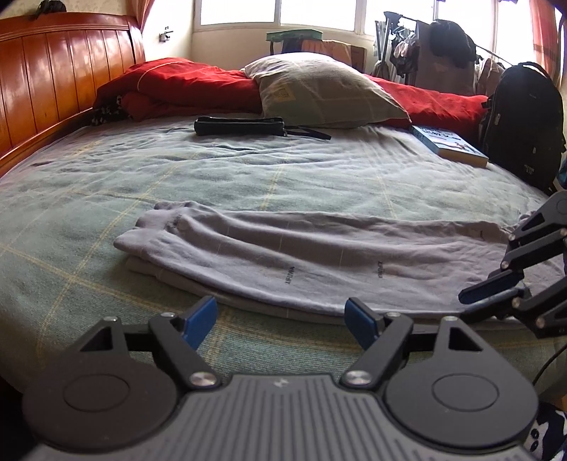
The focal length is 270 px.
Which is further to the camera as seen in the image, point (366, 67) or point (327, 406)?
point (366, 67)

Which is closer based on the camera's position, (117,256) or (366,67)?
(117,256)

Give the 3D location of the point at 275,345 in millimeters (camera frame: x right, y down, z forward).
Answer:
(-4, 71, 168)

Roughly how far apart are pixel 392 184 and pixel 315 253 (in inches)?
9.24

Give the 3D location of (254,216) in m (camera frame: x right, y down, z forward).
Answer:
(-0.026, -0.023, 0.263)

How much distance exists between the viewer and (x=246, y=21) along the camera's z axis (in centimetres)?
183.9

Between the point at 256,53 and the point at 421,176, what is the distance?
223.9 cm

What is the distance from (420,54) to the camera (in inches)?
51.79

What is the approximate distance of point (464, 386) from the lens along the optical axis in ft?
0.149

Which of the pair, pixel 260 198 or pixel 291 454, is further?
pixel 260 198

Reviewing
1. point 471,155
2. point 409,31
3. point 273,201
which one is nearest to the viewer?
point 273,201

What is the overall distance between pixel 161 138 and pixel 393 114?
637 millimetres

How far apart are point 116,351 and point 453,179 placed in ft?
1.894

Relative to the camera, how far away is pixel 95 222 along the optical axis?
250 millimetres

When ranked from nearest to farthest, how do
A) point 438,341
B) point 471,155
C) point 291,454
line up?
1. point 291,454
2. point 438,341
3. point 471,155

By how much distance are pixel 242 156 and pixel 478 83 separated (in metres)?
2.203

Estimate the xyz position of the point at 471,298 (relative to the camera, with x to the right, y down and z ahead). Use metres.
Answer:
(0.155, 0.048, 0.170)

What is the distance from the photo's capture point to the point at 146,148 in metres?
0.480

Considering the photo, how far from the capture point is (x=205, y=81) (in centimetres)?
72.5

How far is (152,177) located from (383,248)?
1.058 feet

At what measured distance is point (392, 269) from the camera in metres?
0.221

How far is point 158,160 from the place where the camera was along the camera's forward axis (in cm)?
40.6

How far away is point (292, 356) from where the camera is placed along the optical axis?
16.2 centimetres
